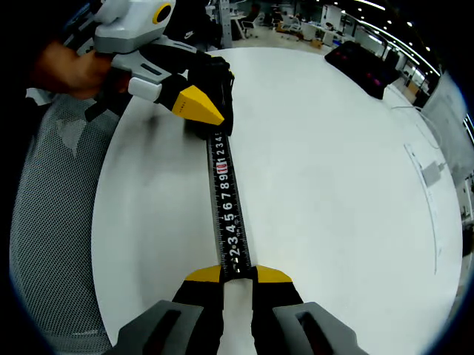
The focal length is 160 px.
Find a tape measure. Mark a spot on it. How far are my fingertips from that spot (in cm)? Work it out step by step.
Where the fingertips would meet: pixel (242, 260), depth ≈ 12.5 cm
Tape measure: pixel (229, 227), depth ≈ 12.2 cm
Forward = object depth - fingertip depth = 12.2 - 12.5 = -0.3 cm
Right of the fingertips ≈ -1.1 cm
Down from the fingertips ≈ -3.2 cm
Total distance = sqrt(forward^2 + right^2 + down^2) = sqrt((-0.3)^2 + (-1.1)^2 + (-3.2)^2) = 3.4 cm
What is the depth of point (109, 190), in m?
0.164
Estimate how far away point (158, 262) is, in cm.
13.0
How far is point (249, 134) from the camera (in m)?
0.181
